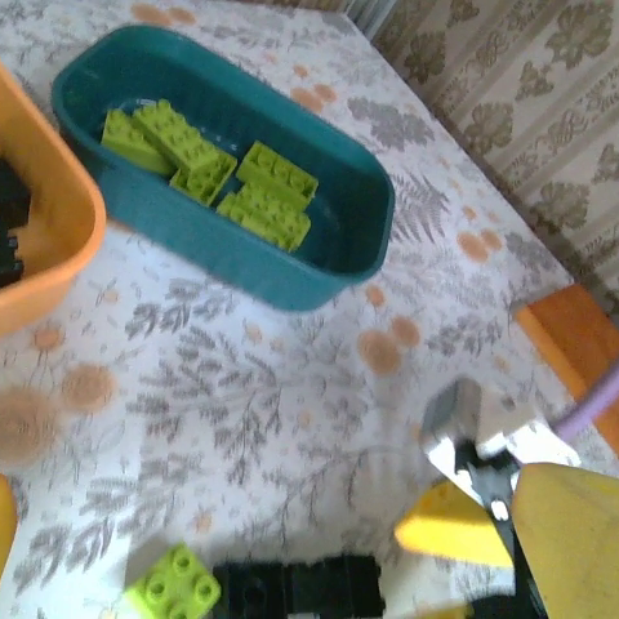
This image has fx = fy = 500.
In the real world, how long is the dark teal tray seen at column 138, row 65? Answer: The length of the dark teal tray seen at column 138, row 65 is about 23.9 cm.
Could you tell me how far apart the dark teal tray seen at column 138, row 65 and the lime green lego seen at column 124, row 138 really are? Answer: The real-world distance between the dark teal tray seen at column 138, row 65 and the lime green lego seen at column 124, row 138 is approximately 6.9 cm.
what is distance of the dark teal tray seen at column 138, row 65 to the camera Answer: The distance between the lens and the dark teal tray seen at column 138, row 65 is 39.1 cm.
